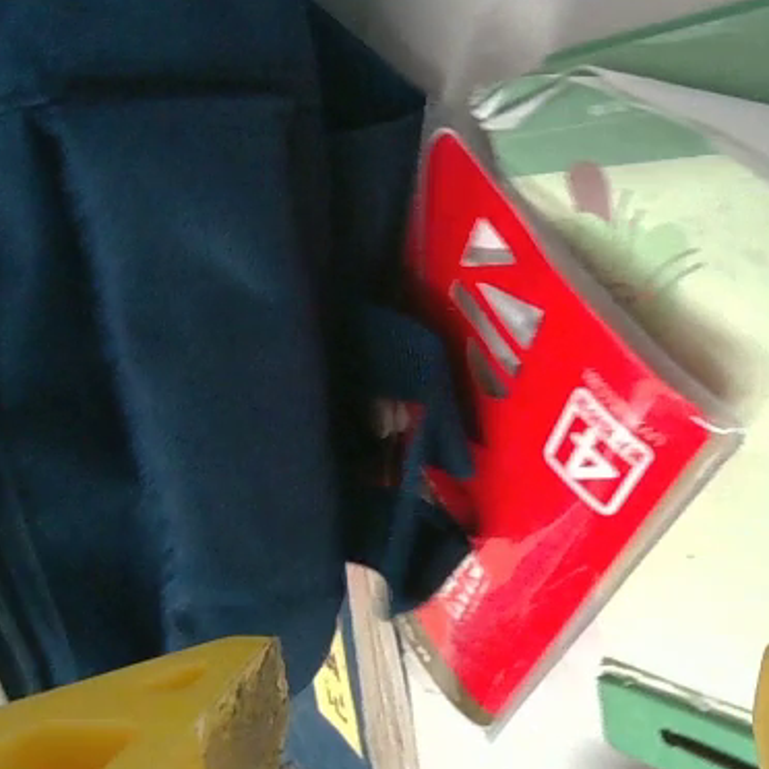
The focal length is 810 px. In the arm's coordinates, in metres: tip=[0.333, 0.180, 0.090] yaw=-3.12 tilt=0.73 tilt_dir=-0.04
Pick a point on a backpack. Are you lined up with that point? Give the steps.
Backpack: at (120, 263)
Where the gripper would land if lowered vertically: (752, 488)
Gap right in the picture ≈ -0.086 m
Gap up in the picture ≈ 0.034 m
Picture right, in the arm's axes = (cos(yaw), sin(yaw)) = (cos(-3.12), sin(-3.12)) = (-1.000, -0.022)
Picture up, in the arm's axes = (-sin(yaw), cos(yaw)) = (0.022, -1.000)
Move = gap right × picture right + gap up × picture up = -0.086 × (-1.000, -0.022) + 0.034 × (0.022, -1.000) = (0.087, -0.032) m
Target = tip + move = (0.333, 0.180) + (0.087, -0.032) = (0.420, 0.148) m
Length of the move = √(0.087² + (-0.032)²) = 0.093 m
Lined up (within 0.02 m)? 0.093 ≥ 0.02, so no
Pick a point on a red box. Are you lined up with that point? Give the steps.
Red box: at (565, 490)
Where the gripper would land if lowered vertically: (752, 488)
Gap right in the picture ≈ -0.034 m
Gap up in the picture ≈ -0.012 m
Picture right, in the arm's axes = (cos(yaw), sin(yaw)) = (cos(-3.12), sin(-3.12)) = (-1.000, -0.022)
Picture up, in the arm's axes = (-sin(yaw), cos(yaw)) = (0.022, -1.000)
Move = gap right × picture right + gap up × picture up = -0.034 × (-1.000, -0.022) + (-0.012) × (0.022, -1.000) = (0.034, 0.013) m
Target = tip + move = (0.333, 0.180) + (0.034, 0.013) = (0.367, 0.193) m
Length of the move = √(0.034² + 0.013²) = 0.036 m
Lined up (within 0.02 m)? 0.036 ≥ 0.02, so no
